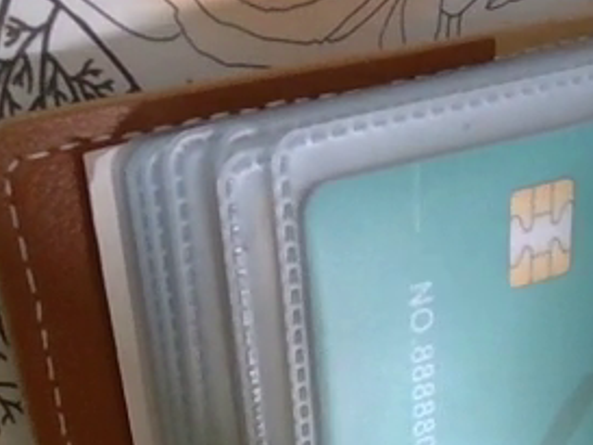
Less than 0.14 meters from the camera: is that where the teal-green credit card at x=468, y=393 is?

Yes.

From where this photo was taken, how far away is the surface at x=40, y=35, in m?

About 0.078 meters.

How far away does the surface at x=478, y=389 sit from the point where this was shot, in m?

About 0.093 meters.

what's the real distance the teal-green credit card at x=468, y=393 to the surface at x=244, y=326
(Unit: m)

About 0.029 meters.

Please verify whether the lens is less than 0.049 meters from the surface at x=53, y=231.

No.

At what distance from the camera does the surface at x=244, y=326 appear, in m?

About 0.079 meters.

